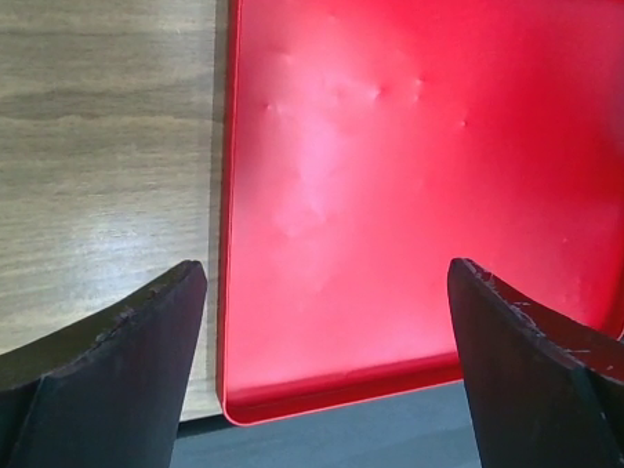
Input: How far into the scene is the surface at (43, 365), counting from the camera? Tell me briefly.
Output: From where the picture was taken, the surface at (43, 365) is about 81 mm away.
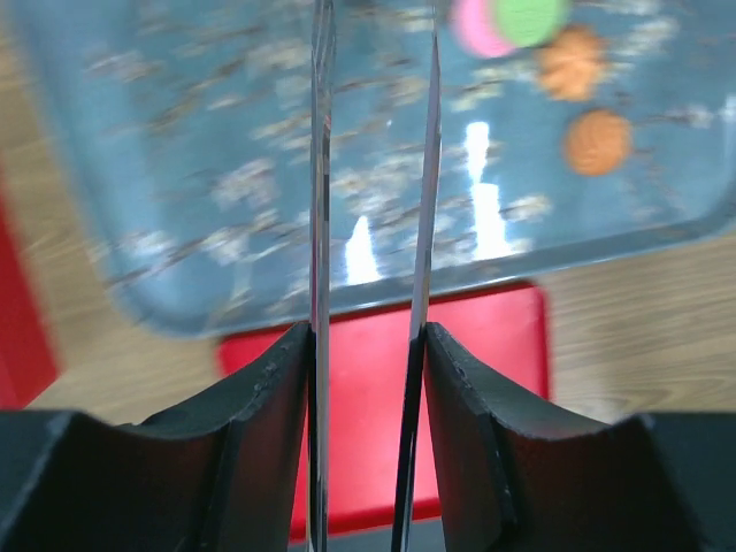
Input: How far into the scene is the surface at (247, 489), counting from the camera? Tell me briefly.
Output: From where the picture was taken, the surface at (247, 489) is about 75 mm away.
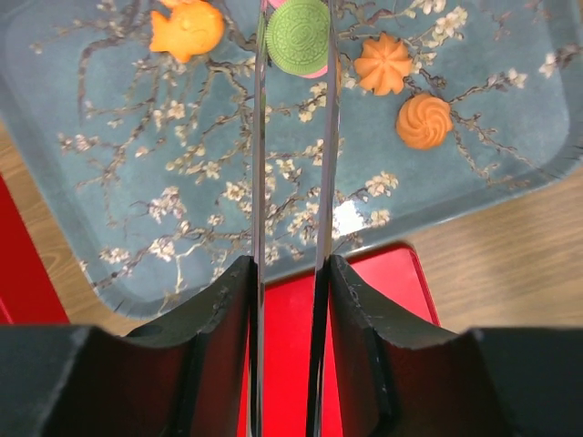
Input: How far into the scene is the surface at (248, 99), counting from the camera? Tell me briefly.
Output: From where the picture was taken, the surface at (248, 99) is about 292 mm away.
